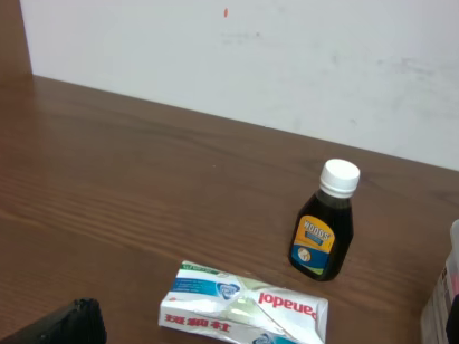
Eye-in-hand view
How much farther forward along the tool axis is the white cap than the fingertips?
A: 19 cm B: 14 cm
A: 19 cm
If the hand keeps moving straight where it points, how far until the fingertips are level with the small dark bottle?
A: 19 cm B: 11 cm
A: 19 cm
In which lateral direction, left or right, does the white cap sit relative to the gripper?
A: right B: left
A: right
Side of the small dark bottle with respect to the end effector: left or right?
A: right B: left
A: right
